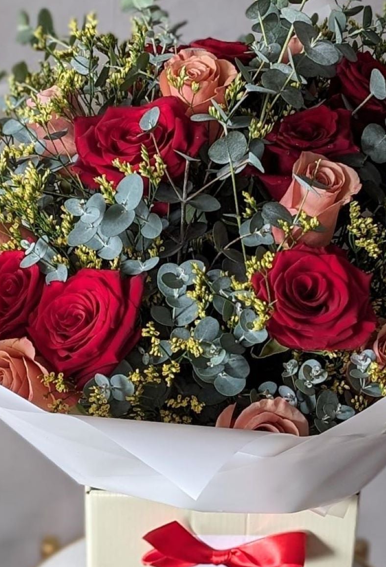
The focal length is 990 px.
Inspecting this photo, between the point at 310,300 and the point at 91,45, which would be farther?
the point at 91,45

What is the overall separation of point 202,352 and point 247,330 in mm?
41

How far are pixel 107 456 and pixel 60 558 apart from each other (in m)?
0.53

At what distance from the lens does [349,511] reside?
0.82m

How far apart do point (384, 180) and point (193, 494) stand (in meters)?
0.30

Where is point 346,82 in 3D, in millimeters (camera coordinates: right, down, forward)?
(121, -158, 791)

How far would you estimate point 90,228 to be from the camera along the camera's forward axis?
734mm

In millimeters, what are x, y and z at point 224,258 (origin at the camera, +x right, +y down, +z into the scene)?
(25, -20, 794)

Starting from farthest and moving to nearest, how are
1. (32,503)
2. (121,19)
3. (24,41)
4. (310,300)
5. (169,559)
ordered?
(32,503)
(121,19)
(24,41)
(169,559)
(310,300)

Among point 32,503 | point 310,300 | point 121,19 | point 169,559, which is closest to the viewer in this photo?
point 310,300

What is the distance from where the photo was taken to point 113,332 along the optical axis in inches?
27.7

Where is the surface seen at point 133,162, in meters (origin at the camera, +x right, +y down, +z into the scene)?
(-0.04, -0.09, 0.74)

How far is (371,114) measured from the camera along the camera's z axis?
2.64 ft

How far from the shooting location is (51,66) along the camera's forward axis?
1077 millimetres

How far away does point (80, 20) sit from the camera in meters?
1.32

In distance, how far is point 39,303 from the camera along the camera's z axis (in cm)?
74

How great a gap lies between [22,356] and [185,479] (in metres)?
0.15

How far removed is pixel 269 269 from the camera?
71cm

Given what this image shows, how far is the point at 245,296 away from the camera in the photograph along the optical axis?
0.71 meters

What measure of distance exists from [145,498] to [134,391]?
106mm

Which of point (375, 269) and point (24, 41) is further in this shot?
point (24, 41)

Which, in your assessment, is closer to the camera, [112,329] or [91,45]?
[112,329]

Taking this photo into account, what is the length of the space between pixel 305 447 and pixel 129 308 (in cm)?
16
